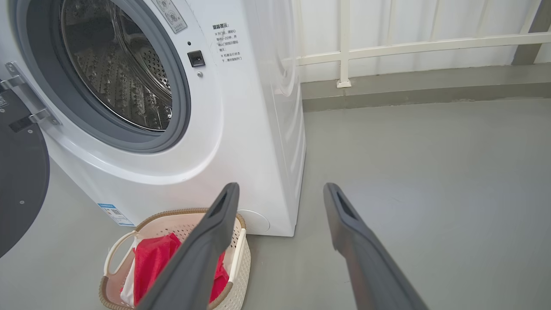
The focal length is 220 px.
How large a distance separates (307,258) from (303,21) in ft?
3.485

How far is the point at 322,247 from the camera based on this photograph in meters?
0.520

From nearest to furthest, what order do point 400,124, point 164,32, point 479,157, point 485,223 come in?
point 164,32
point 485,223
point 479,157
point 400,124

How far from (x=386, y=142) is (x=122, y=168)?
857 mm

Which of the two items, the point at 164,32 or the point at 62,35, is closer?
the point at 164,32

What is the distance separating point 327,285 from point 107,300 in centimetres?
43.4

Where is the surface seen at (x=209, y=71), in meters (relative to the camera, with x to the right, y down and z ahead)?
(-0.103, -0.130, 0.332)

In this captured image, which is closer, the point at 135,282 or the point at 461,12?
the point at 135,282

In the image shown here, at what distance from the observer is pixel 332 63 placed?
3.740ft

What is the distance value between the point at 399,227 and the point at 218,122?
49.7 cm

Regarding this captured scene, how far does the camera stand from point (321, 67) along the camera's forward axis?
1.160 m

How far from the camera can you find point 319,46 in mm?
1097

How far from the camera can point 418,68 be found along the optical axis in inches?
45.09

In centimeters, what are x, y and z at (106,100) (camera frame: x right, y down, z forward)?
(-43.6, -14.0, 53.7)

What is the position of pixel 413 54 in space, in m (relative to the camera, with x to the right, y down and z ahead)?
(0.726, -0.532, 1.109)

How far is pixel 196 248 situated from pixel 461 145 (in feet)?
3.086

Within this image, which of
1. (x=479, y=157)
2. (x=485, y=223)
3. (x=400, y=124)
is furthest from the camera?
(x=400, y=124)

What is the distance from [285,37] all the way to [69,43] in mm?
462

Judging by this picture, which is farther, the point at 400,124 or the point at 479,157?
the point at 400,124

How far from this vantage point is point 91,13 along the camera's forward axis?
537 millimetres

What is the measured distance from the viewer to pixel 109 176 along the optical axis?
0.517 m

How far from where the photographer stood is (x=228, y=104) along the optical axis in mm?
344

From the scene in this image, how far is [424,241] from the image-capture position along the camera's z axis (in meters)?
0.488
